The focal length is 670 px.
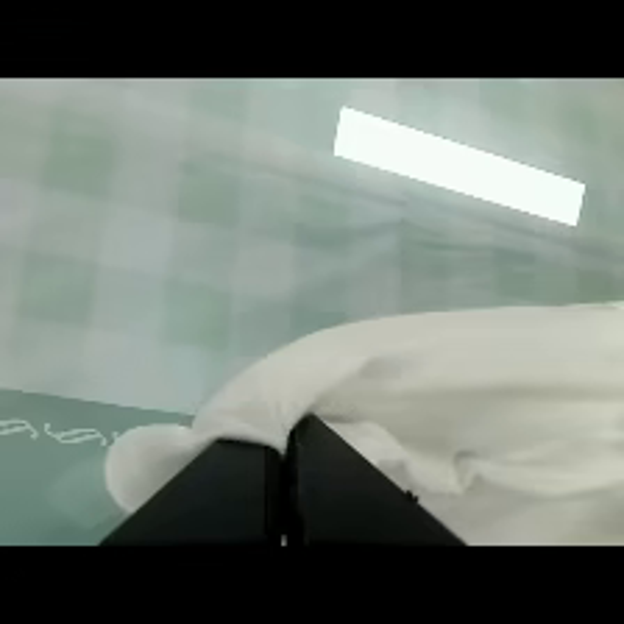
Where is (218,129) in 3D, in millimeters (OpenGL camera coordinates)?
(-47, 127, -438)

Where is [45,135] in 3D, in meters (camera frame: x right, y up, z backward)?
(-0.143, 0.110, -0.391)

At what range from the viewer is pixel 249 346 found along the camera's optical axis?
39.9 centimetres

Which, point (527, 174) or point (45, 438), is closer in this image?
point (45, 438)

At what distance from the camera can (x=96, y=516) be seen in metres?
0.336

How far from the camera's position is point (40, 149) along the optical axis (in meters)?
0.387

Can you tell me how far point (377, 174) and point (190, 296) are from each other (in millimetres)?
171

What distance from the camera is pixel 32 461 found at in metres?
0.332

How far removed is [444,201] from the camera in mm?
492

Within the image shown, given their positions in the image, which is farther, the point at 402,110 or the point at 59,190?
the point at 402,110

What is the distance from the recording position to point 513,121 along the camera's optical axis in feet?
1.787

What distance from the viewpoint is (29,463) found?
332 millimetres

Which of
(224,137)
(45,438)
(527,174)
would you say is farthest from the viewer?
(527,174)

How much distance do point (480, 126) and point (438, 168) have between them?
64 mm

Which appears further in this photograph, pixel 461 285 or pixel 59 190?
pixel 461 285

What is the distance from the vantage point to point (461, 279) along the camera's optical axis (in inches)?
18.72

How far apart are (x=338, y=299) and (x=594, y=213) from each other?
0.846 feet

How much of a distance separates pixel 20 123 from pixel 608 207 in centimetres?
45.3

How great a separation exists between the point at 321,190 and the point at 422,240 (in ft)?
0.265

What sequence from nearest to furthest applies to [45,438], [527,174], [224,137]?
[45,438], [224,137], [527,174]

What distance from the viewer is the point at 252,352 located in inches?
15.70

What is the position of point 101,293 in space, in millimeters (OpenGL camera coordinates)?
(-106, 16, -375)

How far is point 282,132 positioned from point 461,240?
5.91 inches
